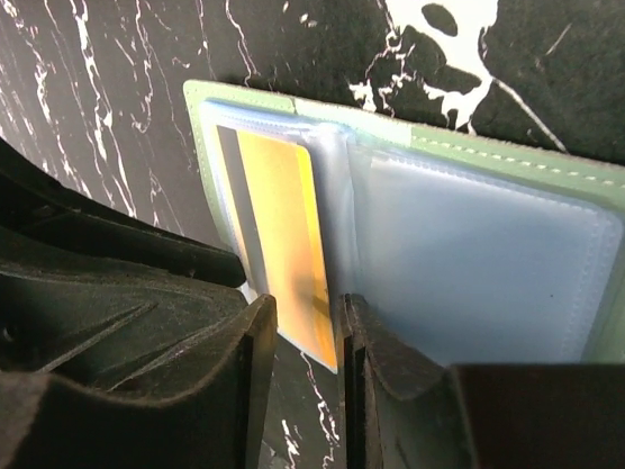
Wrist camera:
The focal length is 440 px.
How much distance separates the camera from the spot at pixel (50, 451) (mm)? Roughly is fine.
30 millimeters.
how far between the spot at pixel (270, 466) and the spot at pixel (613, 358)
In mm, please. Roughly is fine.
270 millimeters.
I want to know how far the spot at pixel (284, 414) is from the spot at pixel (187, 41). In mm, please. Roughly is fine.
189 millimeters.
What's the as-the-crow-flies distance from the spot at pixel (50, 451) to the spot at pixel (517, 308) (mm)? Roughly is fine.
87 millimeters.
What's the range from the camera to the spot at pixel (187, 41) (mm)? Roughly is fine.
170 millimeters.
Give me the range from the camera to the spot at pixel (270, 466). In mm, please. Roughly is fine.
300 millimeters.
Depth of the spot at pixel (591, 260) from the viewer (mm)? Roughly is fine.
79 millimeters.
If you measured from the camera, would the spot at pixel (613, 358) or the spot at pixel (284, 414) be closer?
The spot at pixel (613, 358).
